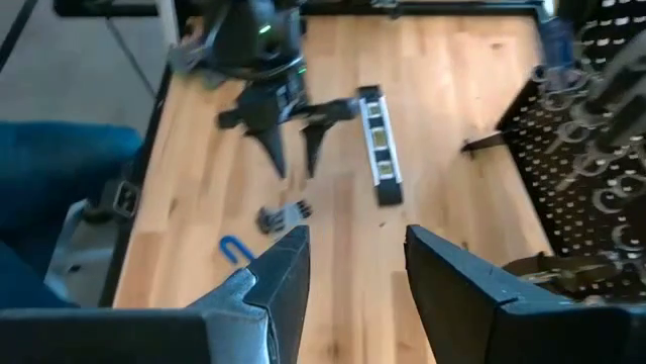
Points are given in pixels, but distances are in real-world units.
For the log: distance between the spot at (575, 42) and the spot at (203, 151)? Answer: 52.4 cm
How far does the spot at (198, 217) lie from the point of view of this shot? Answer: 52.0 cm
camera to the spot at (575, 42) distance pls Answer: 29.4 cm
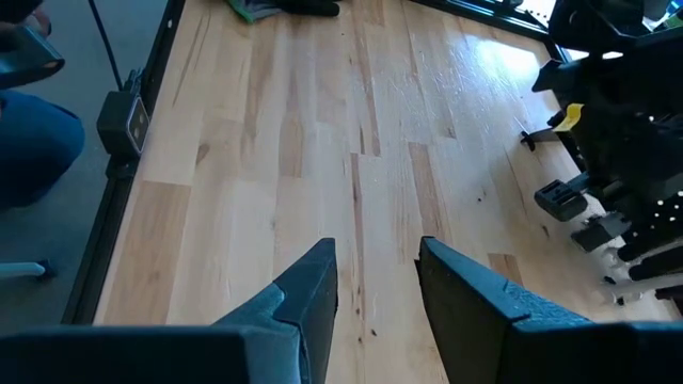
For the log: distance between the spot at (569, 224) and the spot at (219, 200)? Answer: 48.7 cm
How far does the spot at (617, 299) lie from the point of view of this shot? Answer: 46.2 cm
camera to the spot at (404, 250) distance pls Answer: 40.0 cm
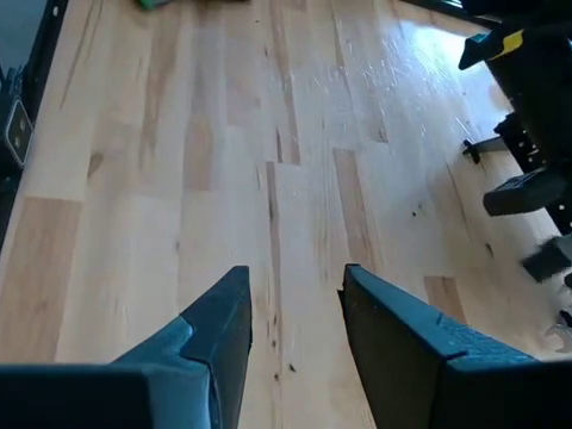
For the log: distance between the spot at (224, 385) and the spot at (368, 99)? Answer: 52.7 cm
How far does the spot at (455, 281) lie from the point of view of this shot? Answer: 44.9 cm
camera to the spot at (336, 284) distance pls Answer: 39.2 cm
